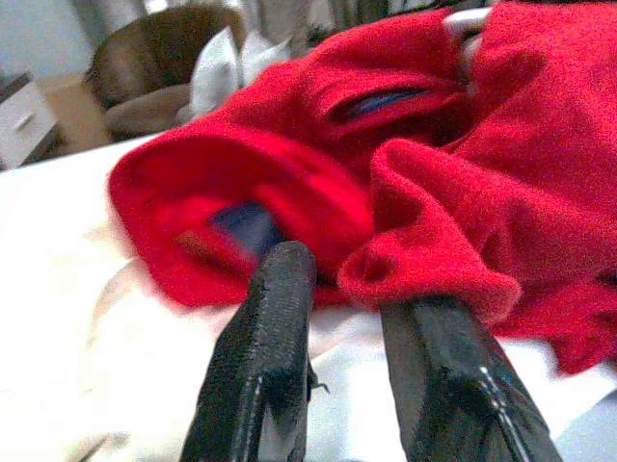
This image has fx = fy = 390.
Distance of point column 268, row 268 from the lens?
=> approximately 7.7 cm
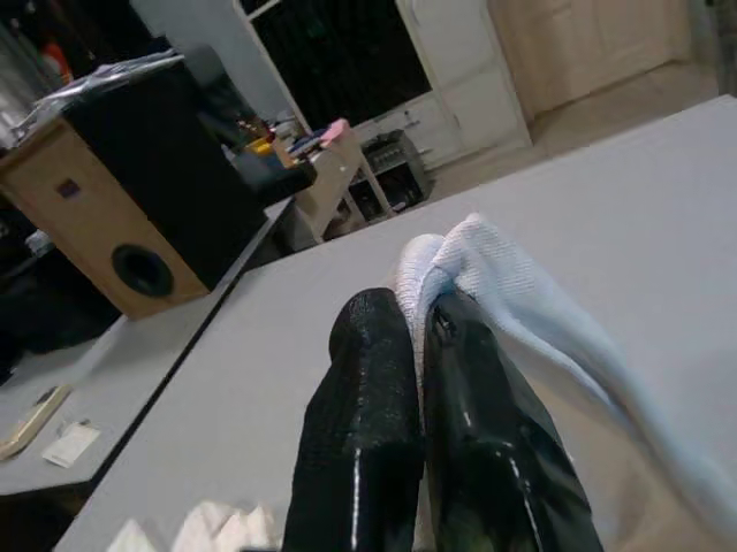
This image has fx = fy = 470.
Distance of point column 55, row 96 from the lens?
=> approximately 75.6 cm
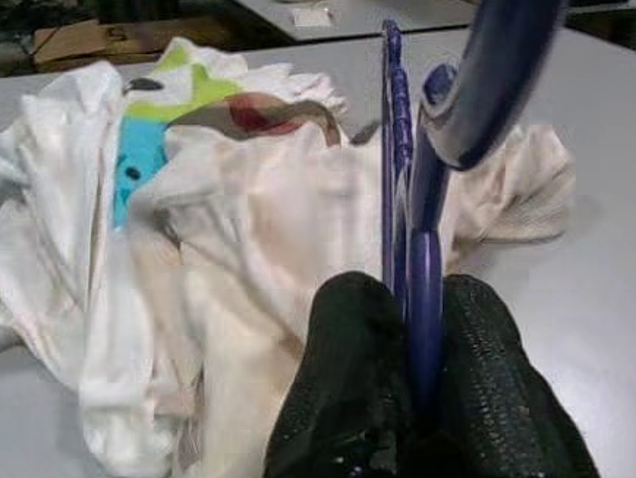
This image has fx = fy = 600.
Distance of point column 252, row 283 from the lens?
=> approximately 26.7 cm
